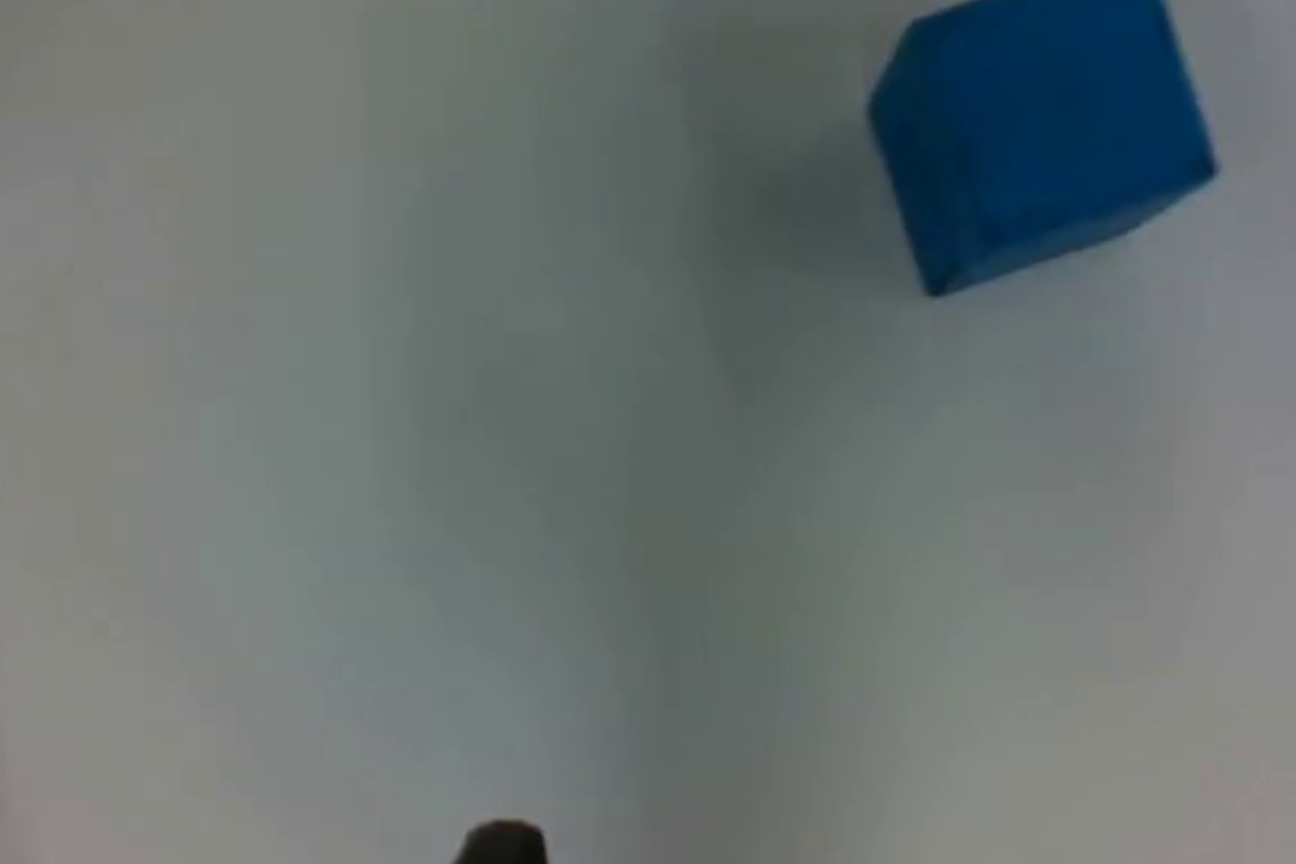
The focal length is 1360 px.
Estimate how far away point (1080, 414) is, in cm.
32.4
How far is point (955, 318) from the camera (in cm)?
32.5
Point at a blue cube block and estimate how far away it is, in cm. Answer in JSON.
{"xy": [1042, 128], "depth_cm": 27.3}
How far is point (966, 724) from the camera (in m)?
0.323
